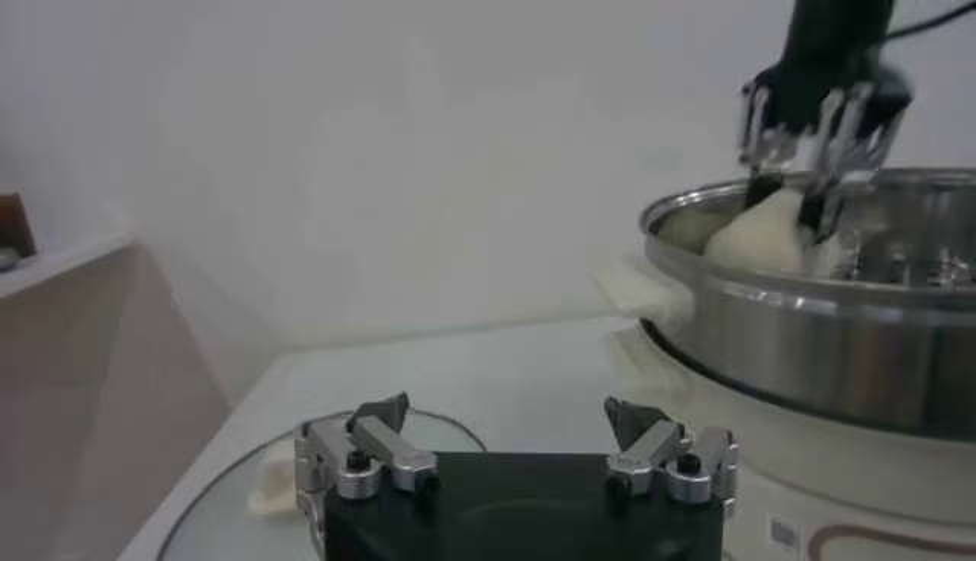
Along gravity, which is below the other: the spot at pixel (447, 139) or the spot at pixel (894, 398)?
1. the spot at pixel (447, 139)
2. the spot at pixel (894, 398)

2.

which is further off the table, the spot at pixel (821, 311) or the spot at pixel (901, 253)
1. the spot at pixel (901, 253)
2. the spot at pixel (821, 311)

2.

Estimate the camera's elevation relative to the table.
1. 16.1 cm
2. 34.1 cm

2.

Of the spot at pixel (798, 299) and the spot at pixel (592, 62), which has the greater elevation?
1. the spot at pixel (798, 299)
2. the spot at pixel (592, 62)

2.

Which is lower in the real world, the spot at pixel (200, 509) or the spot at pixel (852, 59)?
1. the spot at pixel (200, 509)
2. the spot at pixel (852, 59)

1.

